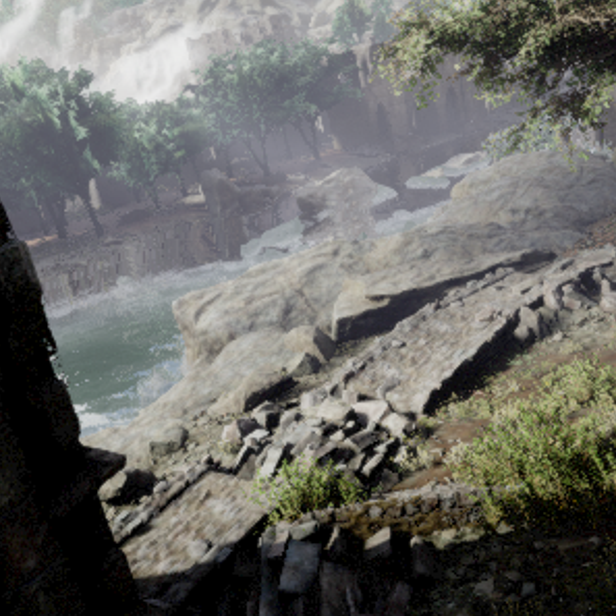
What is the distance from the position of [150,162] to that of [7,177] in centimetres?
1153

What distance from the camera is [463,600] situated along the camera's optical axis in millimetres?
6529

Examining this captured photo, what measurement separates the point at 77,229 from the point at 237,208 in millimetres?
13147

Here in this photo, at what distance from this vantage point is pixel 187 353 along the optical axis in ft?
68.5

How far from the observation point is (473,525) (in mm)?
7726

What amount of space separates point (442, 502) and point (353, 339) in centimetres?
895

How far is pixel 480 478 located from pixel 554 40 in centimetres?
1036

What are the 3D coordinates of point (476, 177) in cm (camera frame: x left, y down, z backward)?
(-738, -593, -3089)

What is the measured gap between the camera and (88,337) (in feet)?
98.1

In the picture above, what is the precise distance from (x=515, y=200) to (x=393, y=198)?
24.7 m

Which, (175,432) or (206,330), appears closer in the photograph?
(175,432)

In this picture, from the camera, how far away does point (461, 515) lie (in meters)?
7.80

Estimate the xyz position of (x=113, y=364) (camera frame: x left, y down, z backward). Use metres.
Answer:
(7.91, 2.23, -25.99)

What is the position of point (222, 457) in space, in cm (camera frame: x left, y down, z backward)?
(152, 258, -1151)

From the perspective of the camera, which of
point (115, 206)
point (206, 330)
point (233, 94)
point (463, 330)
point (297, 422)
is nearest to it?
point (297, 422)

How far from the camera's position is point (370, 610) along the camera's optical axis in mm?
6677

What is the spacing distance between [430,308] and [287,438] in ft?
18.4

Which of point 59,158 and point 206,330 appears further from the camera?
point 59,158

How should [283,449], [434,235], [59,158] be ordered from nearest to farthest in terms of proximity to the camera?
1. [283,449]
2. [434,235]
3. [59,158]

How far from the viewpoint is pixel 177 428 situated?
503 inches

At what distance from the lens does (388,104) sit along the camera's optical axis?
7207 centimetres

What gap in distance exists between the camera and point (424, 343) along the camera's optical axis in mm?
13372

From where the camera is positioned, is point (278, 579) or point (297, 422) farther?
point (297, 422)
